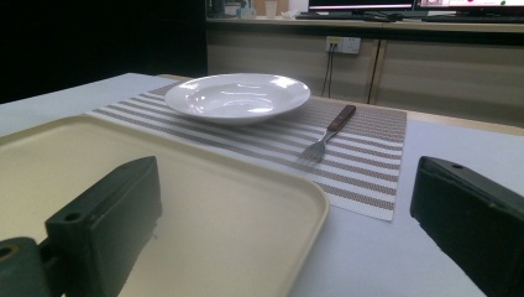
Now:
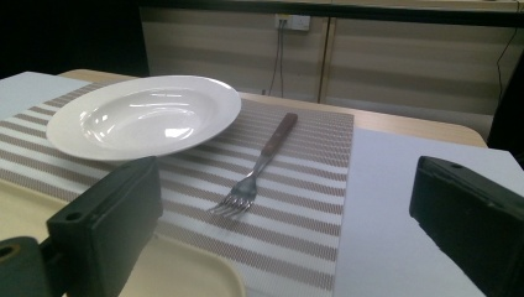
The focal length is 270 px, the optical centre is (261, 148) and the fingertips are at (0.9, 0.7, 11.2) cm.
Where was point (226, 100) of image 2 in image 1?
[297, 91]
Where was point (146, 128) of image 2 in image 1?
[234, 106]
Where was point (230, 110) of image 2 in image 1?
[300, 97]
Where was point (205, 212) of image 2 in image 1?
[286, 160]
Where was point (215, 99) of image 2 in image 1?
[288, 90]
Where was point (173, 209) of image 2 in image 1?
[261, 157]
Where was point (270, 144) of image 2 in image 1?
[334, 122]
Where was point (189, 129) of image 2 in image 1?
[267, 108]
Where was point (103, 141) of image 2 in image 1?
[202, 112]
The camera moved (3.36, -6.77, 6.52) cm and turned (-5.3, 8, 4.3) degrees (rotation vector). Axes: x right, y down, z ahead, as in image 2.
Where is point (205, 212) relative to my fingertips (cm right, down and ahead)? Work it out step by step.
In image 1: (286, 160)
Lens distortion: small
With the camera's turn undone = (286, 160) rotated by (5.3, -8, -4.3) degrees = (248, 135)
Disparity in y = 135 - 212 = -77 px
Pixels from centre = 135 - 148 = -13 px
Depth = (focal length * move down - pixels from centre * move ahead) / disparity = (270 * (-6.77) - (-13) * 6.52) / (-77) = (-1827.9 - (-84.76)) / (-77) = -1743.14 / (-77) = 22.6 cm
Right of the camera = (x - centre x) * depth / focal length = (205 - 261) * 22.6 / 270 = -4.7 cm
Down from the camera = (y - centre y) * depth / focal length = (212 - 148) * 22.6 / 270 = 5.4 cm
Offset = (right, down, depth) - fingertips = (-4.7, 5.4, 22.6) - (0.9, 0.7, 11.2) = (-5.6, 4.7, 11.4) cm
Between the fingers? no
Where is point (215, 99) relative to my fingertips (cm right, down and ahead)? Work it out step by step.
In image 1: (288, 90)
Lens distortion: small
With the camera's turn undone = (288, 90) rotated by (5.3, -8, -4.3) degrees = (245, 63)
Disparity in y = 63 - 99 = -36 px
Pixels from centre = 63 - 148 = -85 px
Depth = (focal length * move down - pixels from centre * move ahead) / disparity = (270 * (-6.77) - (-85) * 6.52) / (-36) = (-1827.9 - (-554.2)) / (-36) = -1273.7 / (-36) = 35.4 cm
Right of the camera = (x - centre x) * depth / focal length = (215 - 261) * 35.4 / 270 = -6.0 cm
Down from the camera = (y - centre y) * depth / focal length = (99 - 148) * 35.4 / 270 = -6.4 cm
Offset = (right, down, depth) - fingertips = (-6.0, -6.4, 35.4) - (0.9, 0.7, 11.2) = (-6.9, -7.1, 24.2) cm
Between the fingers? no
